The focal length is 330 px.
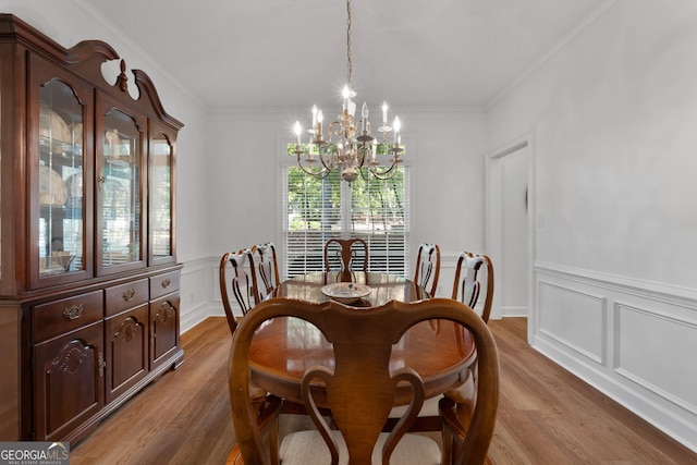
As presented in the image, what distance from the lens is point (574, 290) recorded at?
2660mm

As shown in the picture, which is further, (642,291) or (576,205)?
(576,205)

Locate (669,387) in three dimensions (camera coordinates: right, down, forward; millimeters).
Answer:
(1840, 887, 1891)

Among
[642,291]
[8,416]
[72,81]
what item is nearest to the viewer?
[8,416]

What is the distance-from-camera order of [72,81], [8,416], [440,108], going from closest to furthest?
[8,416], [72,81], [440,108]

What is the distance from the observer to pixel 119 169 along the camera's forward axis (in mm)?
2146

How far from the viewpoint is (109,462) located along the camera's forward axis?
5.37 ft

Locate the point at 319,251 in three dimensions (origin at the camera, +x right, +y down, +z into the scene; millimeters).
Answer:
(-368, 236, 4203)

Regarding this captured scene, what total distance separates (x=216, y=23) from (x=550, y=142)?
2953 mm

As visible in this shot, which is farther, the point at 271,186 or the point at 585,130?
the point at 271,186

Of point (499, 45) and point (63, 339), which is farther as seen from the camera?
point (499, 45)

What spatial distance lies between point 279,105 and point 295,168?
0.79 m

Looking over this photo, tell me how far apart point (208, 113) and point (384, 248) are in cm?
281

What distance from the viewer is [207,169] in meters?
4.16

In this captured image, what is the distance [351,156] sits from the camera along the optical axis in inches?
85.1

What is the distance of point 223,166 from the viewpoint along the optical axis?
13.7ft

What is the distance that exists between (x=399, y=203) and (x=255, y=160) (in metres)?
1.90

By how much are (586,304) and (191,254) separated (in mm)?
3862

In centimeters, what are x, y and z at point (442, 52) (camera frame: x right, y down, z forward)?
(82, -157, 288)

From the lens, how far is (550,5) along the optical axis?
2.31m

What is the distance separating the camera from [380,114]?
410 cm

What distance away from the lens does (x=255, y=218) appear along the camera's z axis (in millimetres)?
4199

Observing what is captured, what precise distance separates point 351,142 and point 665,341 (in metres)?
2.21
